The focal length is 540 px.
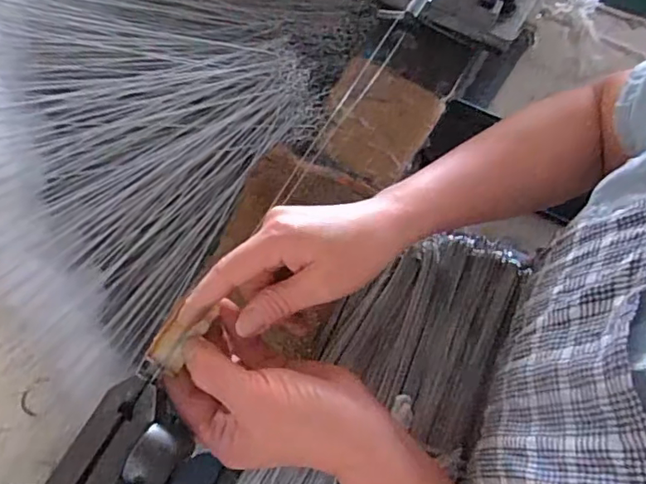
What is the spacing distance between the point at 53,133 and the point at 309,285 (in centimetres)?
24.8

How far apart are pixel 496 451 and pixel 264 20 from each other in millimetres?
456

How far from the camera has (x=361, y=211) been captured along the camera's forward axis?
339 mm

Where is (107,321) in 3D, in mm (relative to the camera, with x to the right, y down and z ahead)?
(-169, 63, 410)

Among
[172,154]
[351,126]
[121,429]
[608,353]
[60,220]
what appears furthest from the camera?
[351,126]

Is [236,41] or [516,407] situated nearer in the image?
[516,407]

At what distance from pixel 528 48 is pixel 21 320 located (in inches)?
21.65

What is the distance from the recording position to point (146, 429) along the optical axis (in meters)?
0.296

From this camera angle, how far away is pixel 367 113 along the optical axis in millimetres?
501

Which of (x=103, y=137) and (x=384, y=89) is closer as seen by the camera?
(x=103, y=137)

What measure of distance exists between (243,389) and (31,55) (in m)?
0.336

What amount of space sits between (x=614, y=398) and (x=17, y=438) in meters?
0.445

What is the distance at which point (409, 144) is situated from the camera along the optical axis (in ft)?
1.626

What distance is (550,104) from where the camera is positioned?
38.6cm

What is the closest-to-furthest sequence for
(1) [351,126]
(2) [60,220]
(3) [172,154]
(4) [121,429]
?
(4) [121,429] → (2) [60,220] → (3) [172,154] → (1) [351,126]

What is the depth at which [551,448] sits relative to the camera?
0.877 feet

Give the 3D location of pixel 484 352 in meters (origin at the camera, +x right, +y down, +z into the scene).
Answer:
(0.126, 0.087, 0.430)

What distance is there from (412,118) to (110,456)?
14.80 inches

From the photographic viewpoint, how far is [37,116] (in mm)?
407

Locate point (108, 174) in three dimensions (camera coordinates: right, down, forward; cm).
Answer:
(-17.3, -5.5, 42.3)

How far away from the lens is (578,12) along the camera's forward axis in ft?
1.849

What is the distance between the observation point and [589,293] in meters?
0.287

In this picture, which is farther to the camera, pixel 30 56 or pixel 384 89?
pixel 384 89
